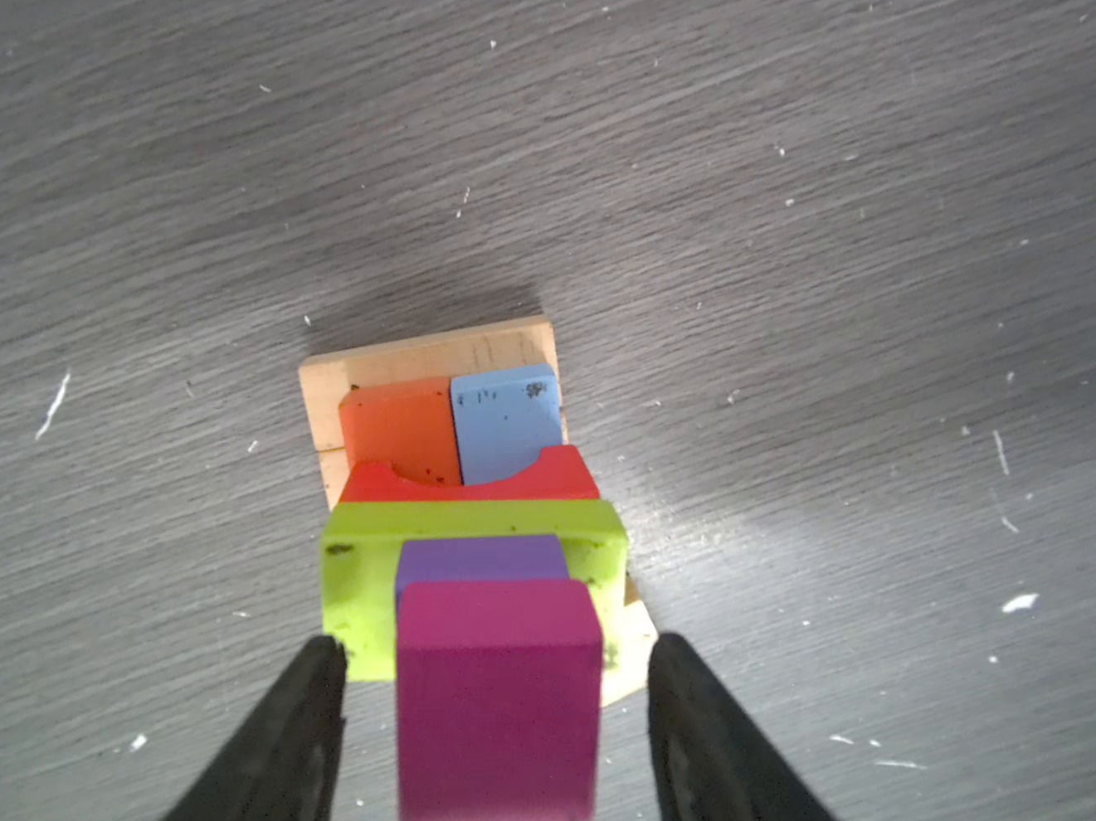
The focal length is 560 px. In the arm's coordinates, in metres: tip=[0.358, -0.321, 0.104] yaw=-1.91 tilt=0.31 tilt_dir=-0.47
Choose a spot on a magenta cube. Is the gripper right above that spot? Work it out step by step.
Magenta cube: pixel (498, 697)
Spot straight below the gripper: (482, 676)
Error right in the picture ≈ 0.002 m
Error up in the picture ≈ 0.007 m, ignoring height (the point only appears below the landing spot because of the viewpoint)
Picture right, in the arm's axes = (cos(yaw), sin(yaw)) = (cos(-1.91), sin(-1.91)) = (-0.333, -0.943)
Picture up, in the arm's axes = (-sin(yaw), cos(yaw)) = (0.943, -0.333)
Move = error right × picture right + error up × picture up = 0.002 × (-0.333, -0.943) + 0.007 × (0.943, -0.333) = (0.006, -0.004) m
New position = tip + move = (0.358, -0.321) + (0.006, -0.004) = (0.364, -0.325) m
Length of the move = √(0.006² + (-0.004)²) = 0.007 m
Lined up (within 0.02 m)? 0.007 < 0.02, so yes
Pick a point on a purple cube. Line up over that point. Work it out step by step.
Purple cube: pixel (479, 562)
Spot straight below the gripper: (482, 676)
Error right in the picture ≈ -0.001 m
Error up in the picture ≈ 0.017 m
Picture right, in the arm's axes = (cos(yaw), sin(yaw)) = (cos(-1.91), sin(-1.91)) = (-0.333, -0.943)
Picture up, in the arm's axes = (-sin(yaw), cos(yaw)) = (0.943, -0.333)
Move = error right × picture right + error up × picture up = -0.001 × (-0.333, -0.943) + 0.017 × (0.943, -0.333) = (0.016, -0.005) m
New position = tip + move = (0.358, -0.321) + (0.016, -0.005) = (0.374, -0.326) m
Length of the move = √(0.016² + (-0.005)²) = 0.017 m
Already lined up (within 0.02 m)? 0.017 < 0.02, so yes
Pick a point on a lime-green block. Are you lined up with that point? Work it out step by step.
Lime-green block: pixel (363, 601)
Spot straight below the gripper: (482, 676)
Error right in the picture ≈ -0.023 m
Error up in the picture ≈ 0.004 m
Picture right, in the arm's axes = (cos(yaw), sin(yaw)) = (cos(-1.91), sin(-1.91)) = (-0.333, -0.943)
Picture up, in the arm's axes = (-sin(yaw), cos(yaw)) = (0.943, -0.333)
Move = error right × picture right + error up × picture up = -0.023 × (-0.333, -0.943) + 0.004 × (0.943, -0.333) = (0.011, 0.020) m
New position = tip + move = (0.358, -0.321) + (0.011, 0.020) = (0.369, -0.301) m
Length of the move = √(0.011² + 0.020²) = 0.023 m
Lined up (within 0.02 m)? 0.023 ≥ 0.02, so no
